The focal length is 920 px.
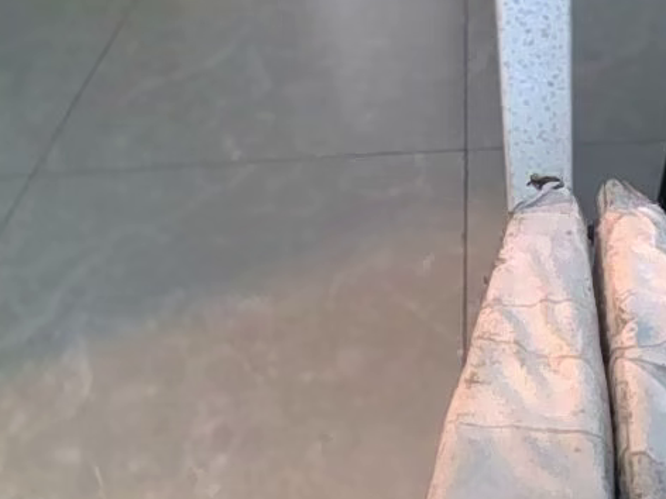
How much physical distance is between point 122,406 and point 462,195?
50.3cm

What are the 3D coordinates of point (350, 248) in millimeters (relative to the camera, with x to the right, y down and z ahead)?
(29, 0, 1190)

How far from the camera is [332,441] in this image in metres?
0.958

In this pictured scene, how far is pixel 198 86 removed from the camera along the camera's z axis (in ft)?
5.108

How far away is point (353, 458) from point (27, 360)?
1.383 feet

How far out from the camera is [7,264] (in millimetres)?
1273

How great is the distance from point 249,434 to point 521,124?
0.553 m

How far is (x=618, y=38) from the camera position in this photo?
4.810ft

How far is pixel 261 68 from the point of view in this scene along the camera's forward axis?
61.73 inches

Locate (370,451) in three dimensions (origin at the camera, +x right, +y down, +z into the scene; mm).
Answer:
(42, 207, 939)

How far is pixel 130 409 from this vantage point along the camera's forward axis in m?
1.044

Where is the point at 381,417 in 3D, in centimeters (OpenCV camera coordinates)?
(5.6, 17.8, 97.2)

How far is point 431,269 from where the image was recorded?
1133mm

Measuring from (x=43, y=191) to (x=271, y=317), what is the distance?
1.499 feet

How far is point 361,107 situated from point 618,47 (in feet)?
1.425

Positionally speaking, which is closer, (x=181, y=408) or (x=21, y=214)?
(x=181, y=408)

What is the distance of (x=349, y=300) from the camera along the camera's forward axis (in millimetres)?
1117

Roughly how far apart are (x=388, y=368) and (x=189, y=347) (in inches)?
9.30

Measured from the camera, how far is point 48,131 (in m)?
1.510
